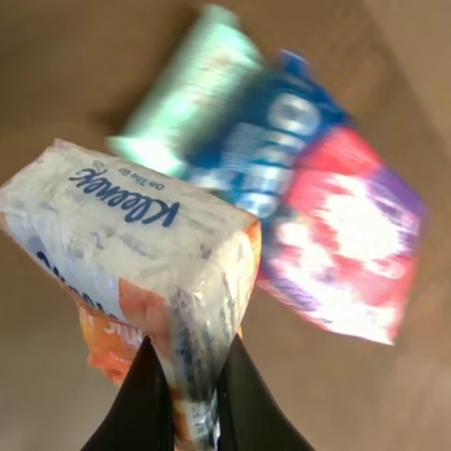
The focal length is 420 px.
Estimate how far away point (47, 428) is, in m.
0.239
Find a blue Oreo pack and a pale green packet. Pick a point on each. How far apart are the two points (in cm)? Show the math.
Blue Oreo pack: at (287, 114), depth ≈ 26.6 cm
Pale green packet: at (215, 67), depth ≈ 28.4 cm
Difference in the image plane ≈ 5.7 cm
Depth difference = 28.4 - 26.6 = 1.8 cm
Total distance = √(difference in the image plane² + depth difference²) = √(5.7² + 1.8²) = 6.0 cm
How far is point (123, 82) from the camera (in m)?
0.279
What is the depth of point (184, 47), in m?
0.303
